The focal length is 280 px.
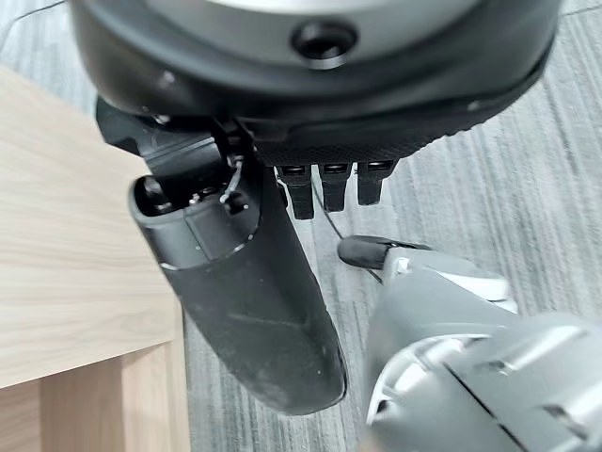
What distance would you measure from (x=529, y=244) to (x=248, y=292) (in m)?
0.611

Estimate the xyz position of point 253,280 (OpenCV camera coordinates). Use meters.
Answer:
(-0.011, 0.010, 0.067)

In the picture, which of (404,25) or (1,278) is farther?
(1,278)

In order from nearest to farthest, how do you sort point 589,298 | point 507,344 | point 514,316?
point 507,344
point 514,316
point 589,298

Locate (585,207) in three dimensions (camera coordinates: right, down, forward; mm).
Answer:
(502, -50, 497)

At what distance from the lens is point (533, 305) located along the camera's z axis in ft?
1.629

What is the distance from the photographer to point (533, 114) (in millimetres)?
535

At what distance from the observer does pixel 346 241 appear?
57.0 cm

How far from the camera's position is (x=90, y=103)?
79.5cm

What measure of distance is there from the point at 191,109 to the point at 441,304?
177 mm

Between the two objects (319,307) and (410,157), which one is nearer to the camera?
(319,307)

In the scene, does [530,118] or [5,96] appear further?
[530,118]

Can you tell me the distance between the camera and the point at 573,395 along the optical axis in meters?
0.094

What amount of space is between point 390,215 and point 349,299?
0.190 metres

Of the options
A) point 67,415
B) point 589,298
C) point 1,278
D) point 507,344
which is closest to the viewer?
point 507,344

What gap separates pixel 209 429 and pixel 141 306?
300 millimetres

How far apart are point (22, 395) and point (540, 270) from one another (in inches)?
41.81

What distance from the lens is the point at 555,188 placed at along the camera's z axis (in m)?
0.512

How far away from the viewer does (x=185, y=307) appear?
7.0 centimetres

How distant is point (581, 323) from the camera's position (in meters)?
0.114

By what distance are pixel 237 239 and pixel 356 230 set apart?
53.6 cm

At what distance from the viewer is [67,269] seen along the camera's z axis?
41.8 cm

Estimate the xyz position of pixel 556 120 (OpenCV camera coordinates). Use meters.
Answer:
(0.475, -0.216, 0.525)
